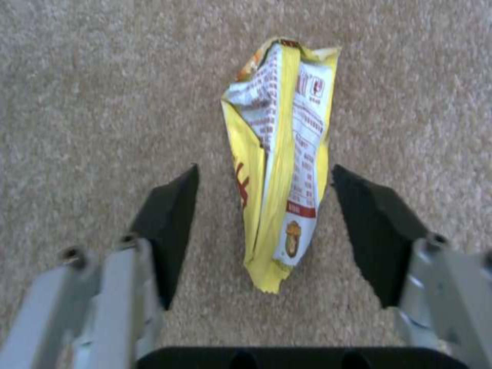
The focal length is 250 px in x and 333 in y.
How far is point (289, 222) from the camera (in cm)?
12.6
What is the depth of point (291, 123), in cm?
12.7
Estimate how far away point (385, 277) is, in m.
0.089
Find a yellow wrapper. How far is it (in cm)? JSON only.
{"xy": [277, 104], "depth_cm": 12.2}
